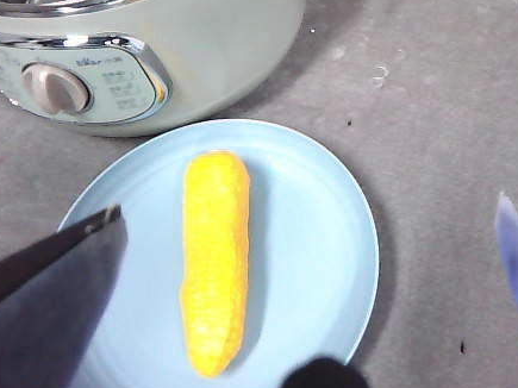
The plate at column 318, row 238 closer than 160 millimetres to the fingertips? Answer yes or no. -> No
